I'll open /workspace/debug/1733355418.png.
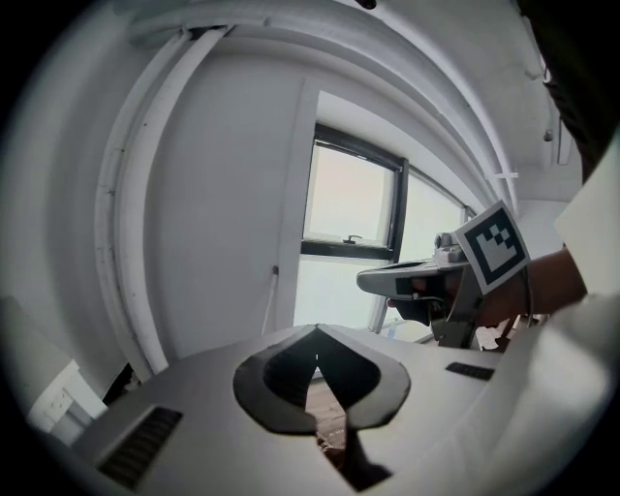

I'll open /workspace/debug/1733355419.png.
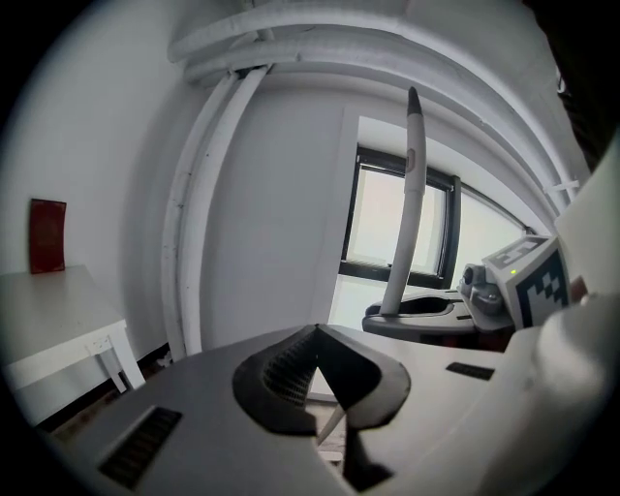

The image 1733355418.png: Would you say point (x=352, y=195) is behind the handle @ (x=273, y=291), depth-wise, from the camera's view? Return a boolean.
true

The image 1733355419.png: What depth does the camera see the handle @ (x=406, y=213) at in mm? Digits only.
128

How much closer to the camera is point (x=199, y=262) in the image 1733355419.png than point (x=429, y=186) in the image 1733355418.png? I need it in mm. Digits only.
737

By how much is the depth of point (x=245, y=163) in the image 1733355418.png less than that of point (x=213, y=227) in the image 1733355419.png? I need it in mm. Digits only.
201

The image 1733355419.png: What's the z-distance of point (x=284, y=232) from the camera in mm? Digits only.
704

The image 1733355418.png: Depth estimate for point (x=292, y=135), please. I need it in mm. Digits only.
566

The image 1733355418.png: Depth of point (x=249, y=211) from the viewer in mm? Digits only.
584

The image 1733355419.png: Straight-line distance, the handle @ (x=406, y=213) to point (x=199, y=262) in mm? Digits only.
732

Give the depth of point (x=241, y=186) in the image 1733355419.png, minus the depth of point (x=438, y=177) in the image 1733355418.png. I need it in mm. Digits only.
-482

